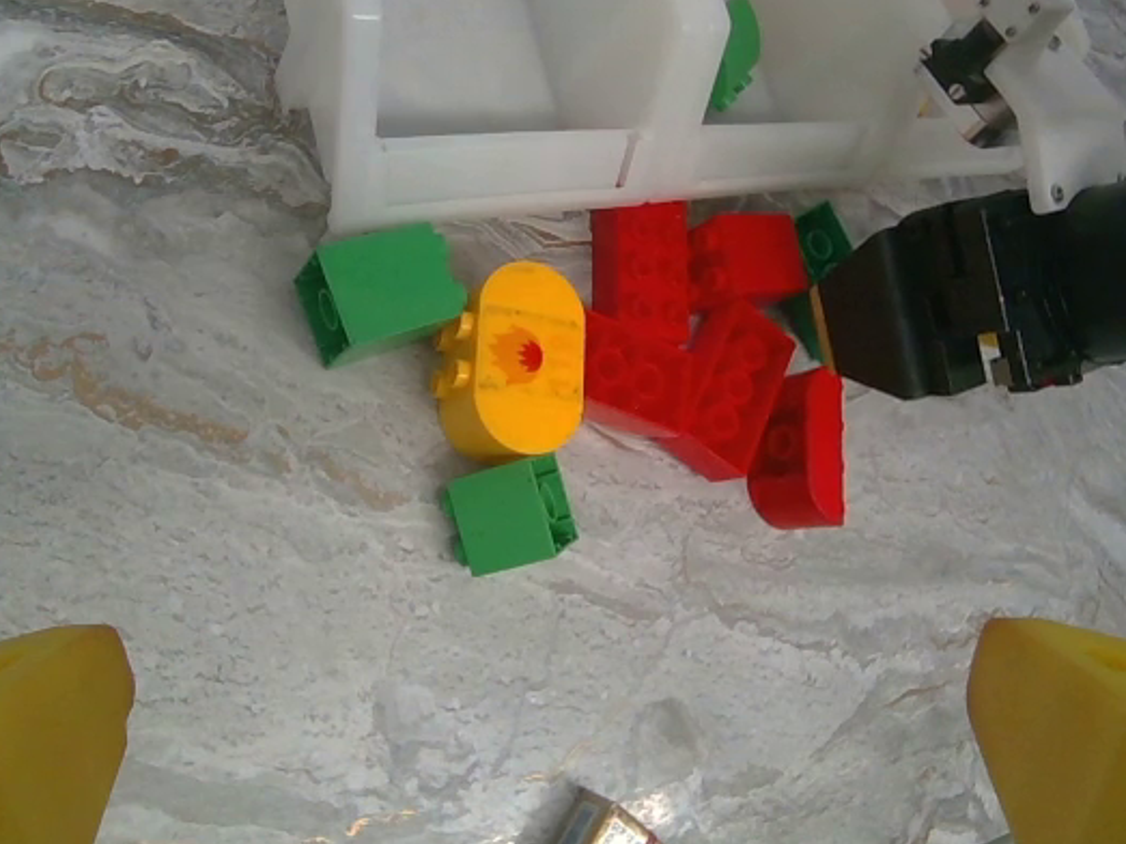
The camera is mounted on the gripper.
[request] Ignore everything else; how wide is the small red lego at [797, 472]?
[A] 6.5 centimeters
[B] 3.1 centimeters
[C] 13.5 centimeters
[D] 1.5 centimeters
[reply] B
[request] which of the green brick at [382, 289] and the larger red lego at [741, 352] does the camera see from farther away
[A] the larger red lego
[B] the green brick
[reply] A
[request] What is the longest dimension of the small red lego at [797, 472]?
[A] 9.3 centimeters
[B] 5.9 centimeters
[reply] B
